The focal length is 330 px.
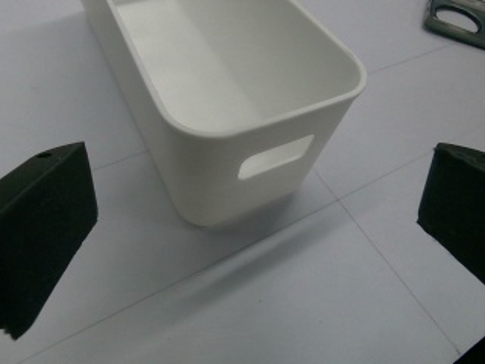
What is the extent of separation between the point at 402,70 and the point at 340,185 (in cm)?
15.9

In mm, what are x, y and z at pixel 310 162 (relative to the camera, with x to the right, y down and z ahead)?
(38, -11, 189)

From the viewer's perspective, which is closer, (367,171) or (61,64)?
(367,171)

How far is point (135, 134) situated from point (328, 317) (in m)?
0.175

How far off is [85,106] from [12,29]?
0.122 m

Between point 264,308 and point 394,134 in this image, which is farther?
point 394,134

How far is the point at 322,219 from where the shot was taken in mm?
216

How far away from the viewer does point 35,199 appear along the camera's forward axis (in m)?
0.065

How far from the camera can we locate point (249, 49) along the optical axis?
0.777 ft

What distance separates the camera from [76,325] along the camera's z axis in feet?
0.544

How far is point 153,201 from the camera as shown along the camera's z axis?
209mm

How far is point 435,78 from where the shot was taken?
31.3cm

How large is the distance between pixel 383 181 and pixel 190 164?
160 millimetres

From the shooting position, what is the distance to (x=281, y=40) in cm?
20.0

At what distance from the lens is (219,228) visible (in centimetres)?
20.4

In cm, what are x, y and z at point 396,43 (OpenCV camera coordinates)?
(15.7, -14.2, 33.7)

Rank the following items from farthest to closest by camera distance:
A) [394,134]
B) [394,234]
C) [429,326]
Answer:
1. [394,134]
2. [394,234]
3. [429,326]
